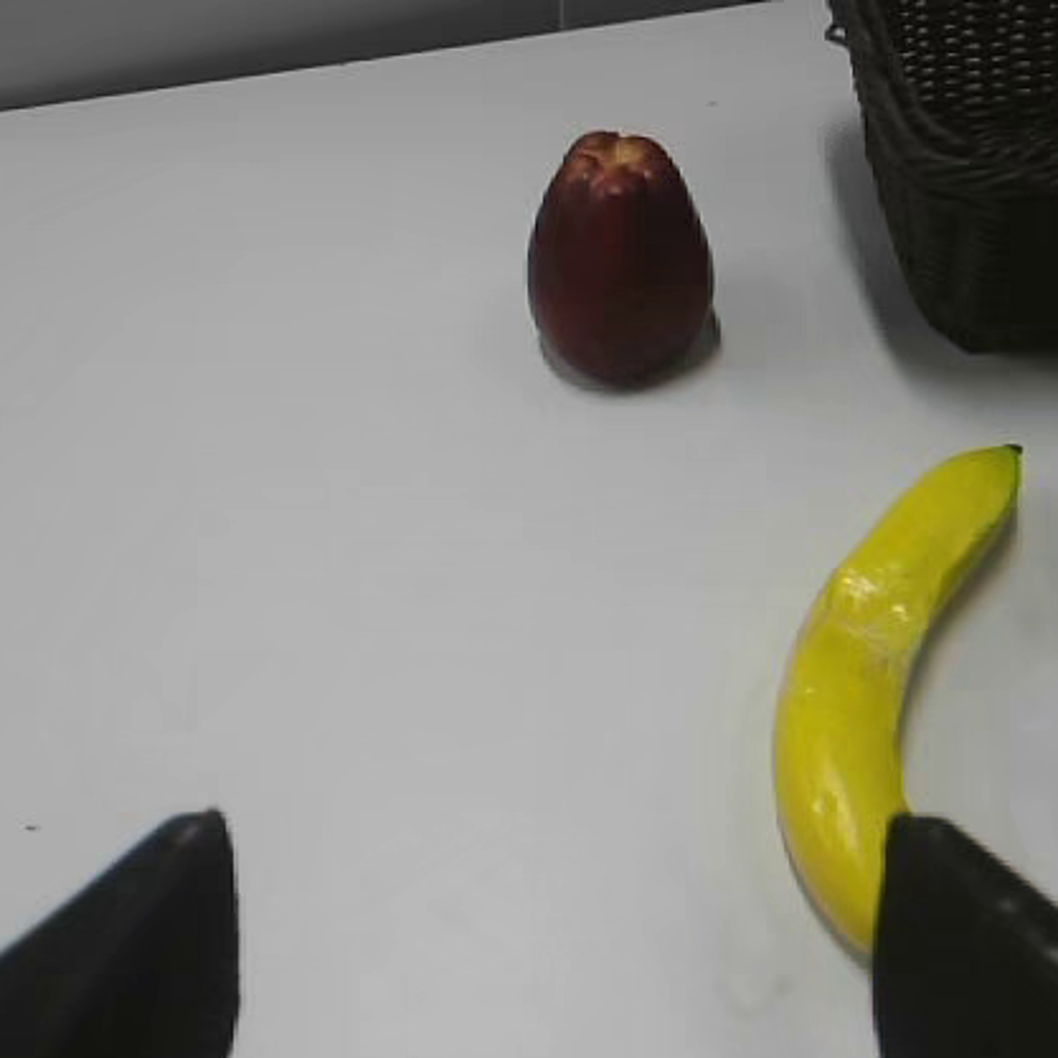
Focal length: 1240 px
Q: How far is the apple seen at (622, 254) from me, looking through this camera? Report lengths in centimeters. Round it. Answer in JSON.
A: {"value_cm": 43}
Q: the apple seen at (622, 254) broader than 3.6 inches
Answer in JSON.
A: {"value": false}
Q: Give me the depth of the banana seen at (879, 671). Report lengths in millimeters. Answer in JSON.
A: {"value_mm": 352}
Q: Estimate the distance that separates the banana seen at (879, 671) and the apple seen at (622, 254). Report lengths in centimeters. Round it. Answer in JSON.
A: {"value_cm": 17}
